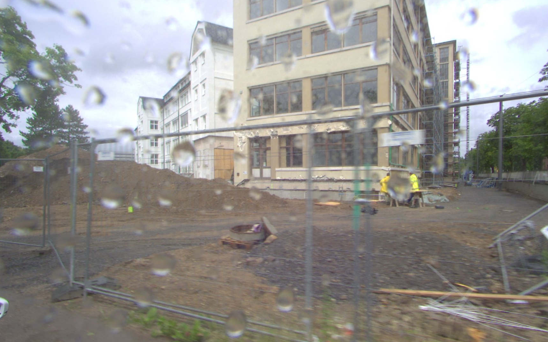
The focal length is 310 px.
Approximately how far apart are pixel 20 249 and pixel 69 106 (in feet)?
252

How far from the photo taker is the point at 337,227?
379 inches

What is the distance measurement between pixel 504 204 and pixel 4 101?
2971 centimetres

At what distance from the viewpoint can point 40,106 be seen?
18.8 m

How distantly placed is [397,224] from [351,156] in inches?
989

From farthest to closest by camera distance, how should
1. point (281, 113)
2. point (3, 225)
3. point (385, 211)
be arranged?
point (281, 113) > point (385, 211) > point (3, 225)

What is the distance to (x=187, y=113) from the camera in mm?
60012

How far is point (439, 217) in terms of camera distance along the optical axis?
39.0ft

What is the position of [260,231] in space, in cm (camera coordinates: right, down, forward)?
(-29, 129, 691)

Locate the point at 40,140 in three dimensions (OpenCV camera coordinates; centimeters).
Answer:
(-4944, -613, 6868)

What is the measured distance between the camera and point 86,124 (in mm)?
73487

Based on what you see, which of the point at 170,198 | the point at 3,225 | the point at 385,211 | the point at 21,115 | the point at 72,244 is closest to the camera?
the point at 72,244

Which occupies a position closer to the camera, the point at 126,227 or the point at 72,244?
the point at 72,244

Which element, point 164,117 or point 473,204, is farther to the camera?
point 164,117

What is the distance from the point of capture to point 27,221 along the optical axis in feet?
35.0

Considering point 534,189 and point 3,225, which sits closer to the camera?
point 3,225

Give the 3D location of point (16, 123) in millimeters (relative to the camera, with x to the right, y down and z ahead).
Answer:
(-16728, -2975, 21218)

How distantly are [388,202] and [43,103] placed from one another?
2027cm

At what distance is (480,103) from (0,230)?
11950 mm

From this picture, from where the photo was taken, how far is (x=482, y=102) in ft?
6.64

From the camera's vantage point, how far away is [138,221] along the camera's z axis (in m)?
11.0

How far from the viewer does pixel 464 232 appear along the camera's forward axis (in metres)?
8.12

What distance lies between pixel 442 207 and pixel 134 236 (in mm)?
12905
